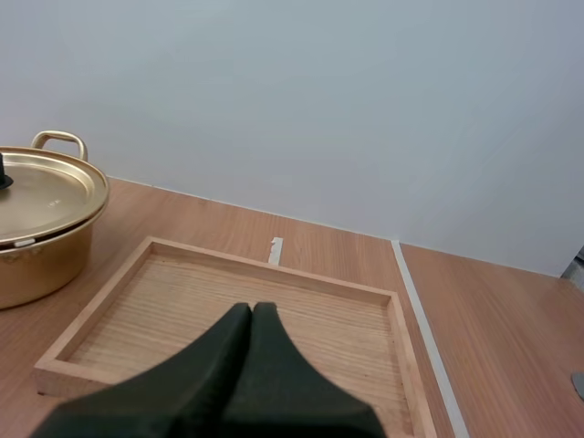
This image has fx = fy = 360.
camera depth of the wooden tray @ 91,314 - 257 millimeters
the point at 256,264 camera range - 352 millimeters
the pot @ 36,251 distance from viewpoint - 249 millimeters
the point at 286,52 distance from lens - 400 millimeters
